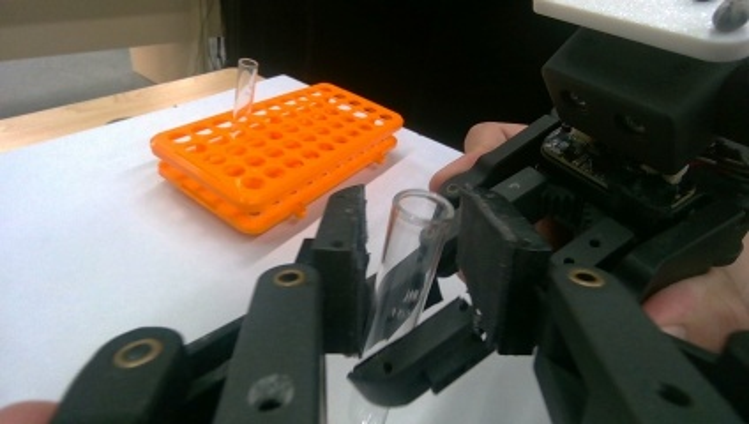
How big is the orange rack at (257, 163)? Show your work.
Actual size ≈ 23.7 cm
Edges: (183, 191), (401, 123)
Size in the image = √((401 - 183)² + (191 - 123)²) = 228 px
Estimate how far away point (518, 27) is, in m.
0.913
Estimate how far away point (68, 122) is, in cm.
43.1
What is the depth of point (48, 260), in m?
0.264
